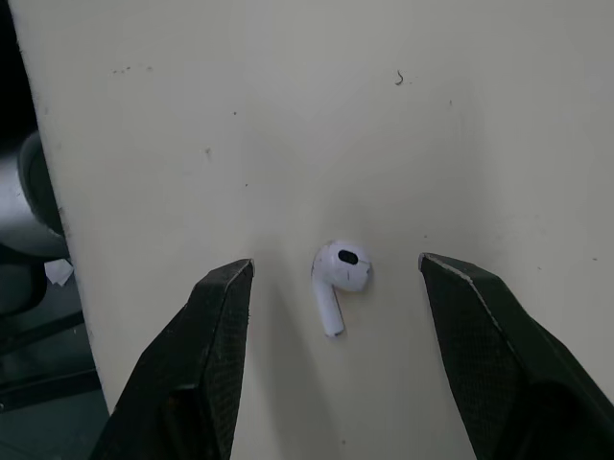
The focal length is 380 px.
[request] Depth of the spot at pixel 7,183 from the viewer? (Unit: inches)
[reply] 8.4 in
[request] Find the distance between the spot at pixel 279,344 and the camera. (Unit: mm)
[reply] 113 mm
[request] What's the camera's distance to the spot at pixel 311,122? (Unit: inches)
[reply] 4.4 in
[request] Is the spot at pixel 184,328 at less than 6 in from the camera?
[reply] yes
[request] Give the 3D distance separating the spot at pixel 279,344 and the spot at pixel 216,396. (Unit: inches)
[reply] 1.9 in
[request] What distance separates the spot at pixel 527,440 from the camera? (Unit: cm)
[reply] 6.2 cm
